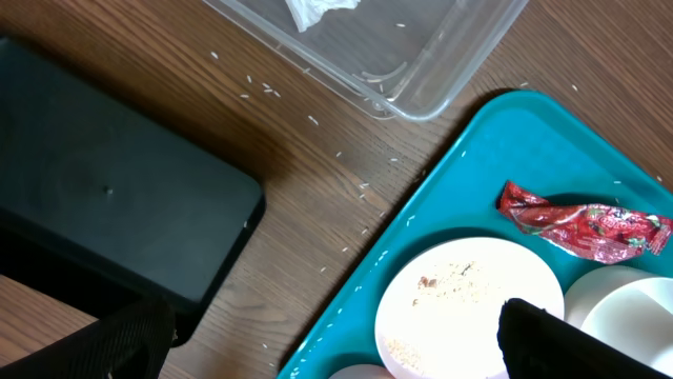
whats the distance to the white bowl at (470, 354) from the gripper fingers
33.2 centimeters in a straight line.
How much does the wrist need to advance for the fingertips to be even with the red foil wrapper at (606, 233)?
18.2 centimeters.
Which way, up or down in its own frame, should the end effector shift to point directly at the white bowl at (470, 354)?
The gripper should go down.
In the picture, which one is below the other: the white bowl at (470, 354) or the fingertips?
In the picture, the white bowl at (470, 354) is below the fingertips.
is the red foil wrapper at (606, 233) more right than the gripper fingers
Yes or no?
yes
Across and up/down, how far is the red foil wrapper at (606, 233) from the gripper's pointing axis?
You'd move 23.8 centimeters right and 9.4 centimeters down.
